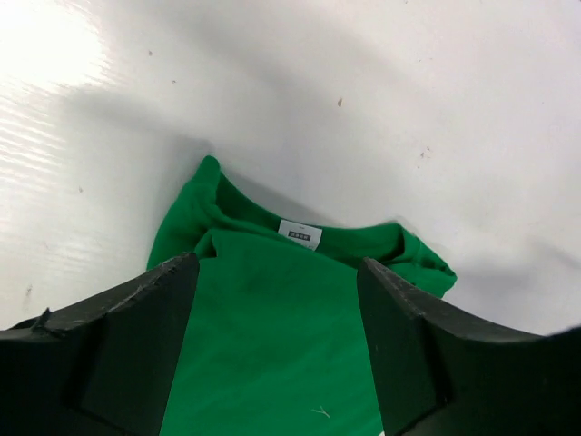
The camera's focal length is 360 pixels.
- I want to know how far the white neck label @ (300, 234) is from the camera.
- 23.3 cm.
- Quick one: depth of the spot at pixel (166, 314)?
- 11.7 cm.
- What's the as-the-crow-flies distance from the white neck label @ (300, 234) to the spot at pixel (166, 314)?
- 12.7 cm.
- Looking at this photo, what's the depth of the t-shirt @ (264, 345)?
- 23.3 cm.
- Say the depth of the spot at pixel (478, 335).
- 6.8 cm.
